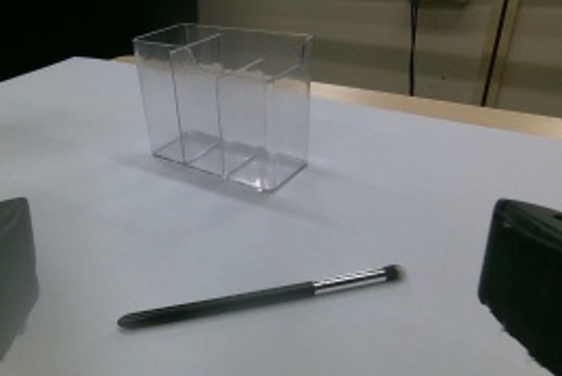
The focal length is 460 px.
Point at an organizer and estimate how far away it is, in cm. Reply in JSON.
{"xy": [223, 74], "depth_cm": 30.7}
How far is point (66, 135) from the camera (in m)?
0.456
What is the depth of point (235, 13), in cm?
170.3
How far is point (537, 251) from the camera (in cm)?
7.4
